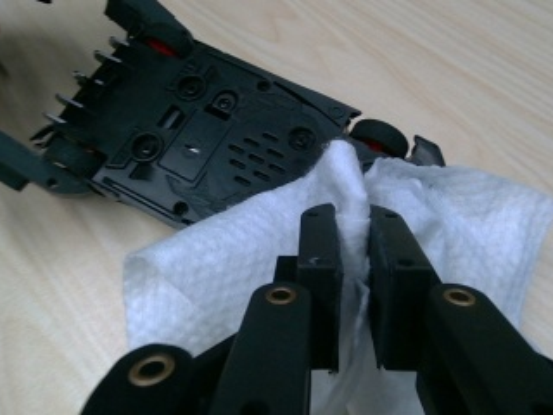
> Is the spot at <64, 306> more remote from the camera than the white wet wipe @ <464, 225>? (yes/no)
yes
